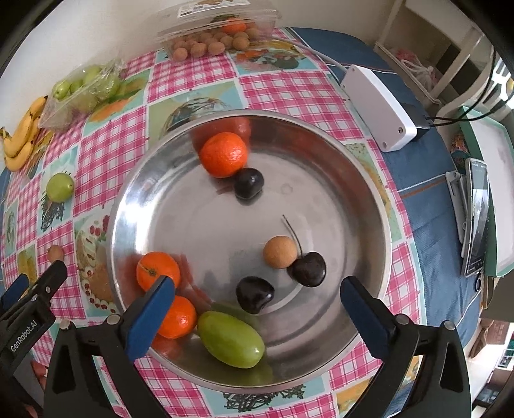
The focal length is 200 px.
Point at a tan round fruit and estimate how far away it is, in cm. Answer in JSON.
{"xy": [279, 251], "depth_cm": 14.4}
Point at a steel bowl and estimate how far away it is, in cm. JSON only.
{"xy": [209, 231], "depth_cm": 16.8}
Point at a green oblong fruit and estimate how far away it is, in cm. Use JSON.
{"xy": [230, 339], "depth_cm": 12.1}
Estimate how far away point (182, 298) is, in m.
0.14
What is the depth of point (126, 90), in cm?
21.4
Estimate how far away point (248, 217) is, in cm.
17.2
